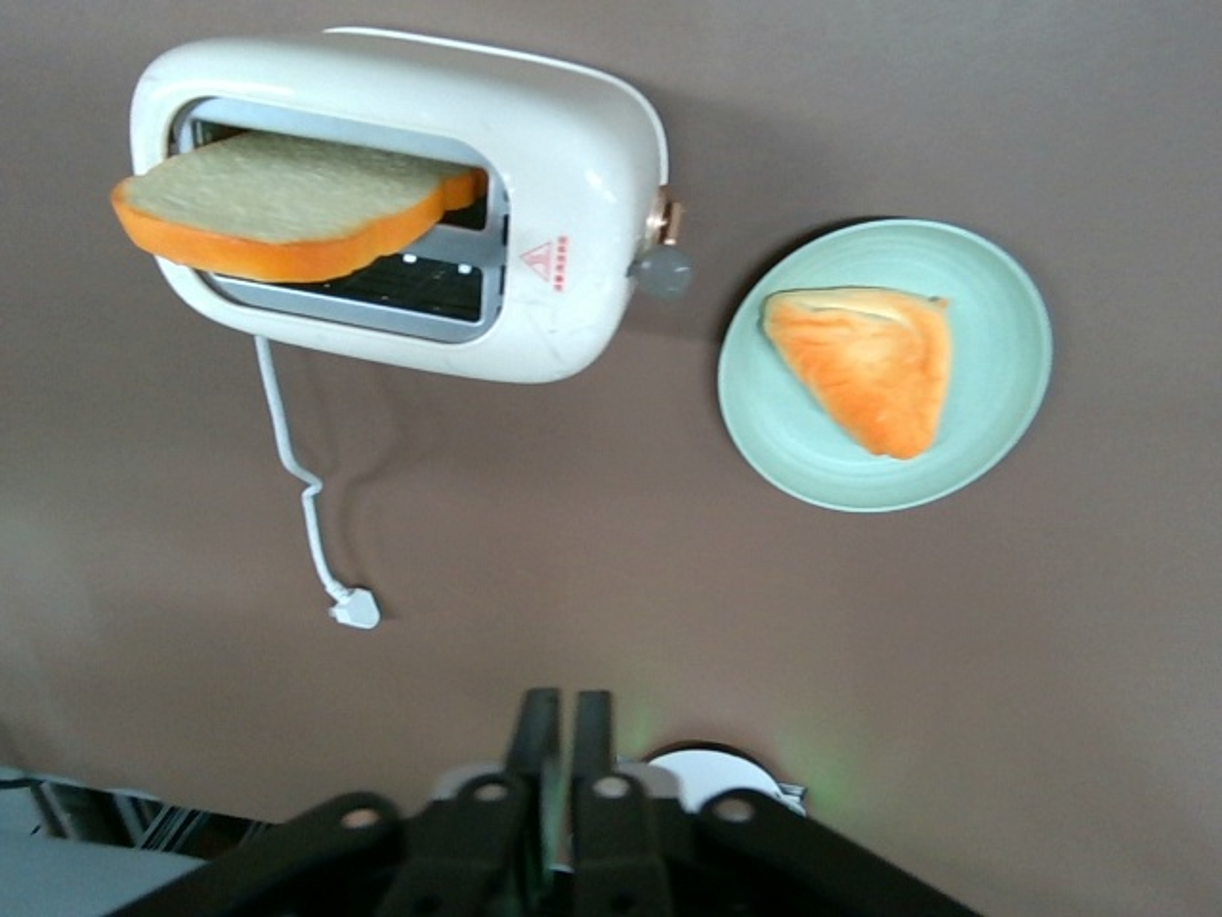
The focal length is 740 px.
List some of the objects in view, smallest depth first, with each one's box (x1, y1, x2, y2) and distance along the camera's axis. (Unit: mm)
1. bread slice: [111, 132, 487, 283]; 266 mm
2. white toaster: [130, 29, 689, 382]; 318 mm
3. bread slice: [762, 287, 951, 458]; 433 mm
4. light green plate: [718, 220, 1052, 512]; 452 mm

